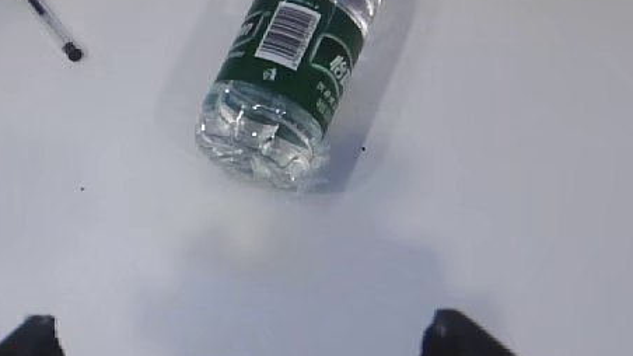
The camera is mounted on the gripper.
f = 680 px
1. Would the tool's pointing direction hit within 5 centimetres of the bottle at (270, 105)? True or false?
True
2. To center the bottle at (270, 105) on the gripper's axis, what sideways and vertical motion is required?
1.9 centimetres to the right, 2.2 centimetres down
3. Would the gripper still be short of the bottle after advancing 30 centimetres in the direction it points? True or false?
False
